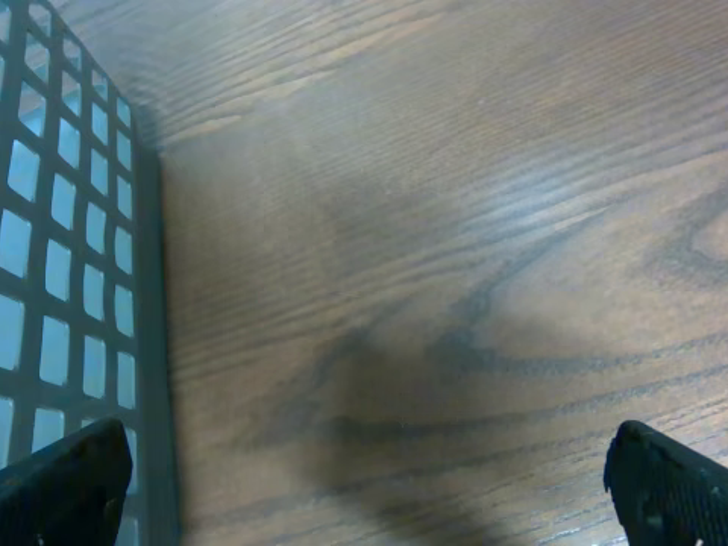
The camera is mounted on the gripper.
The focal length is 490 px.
Seen from the camera, point [358, 226] lies at a depth of 28.1 cm.
The range from the camera to point [590, 478] is 19.9 cm.
From the camera's viewpoint, the closer of point [634, 76] and point [114, 67] is point [634, 76].
Point [70, 320] appears at a camera distance of 20.0 cm.
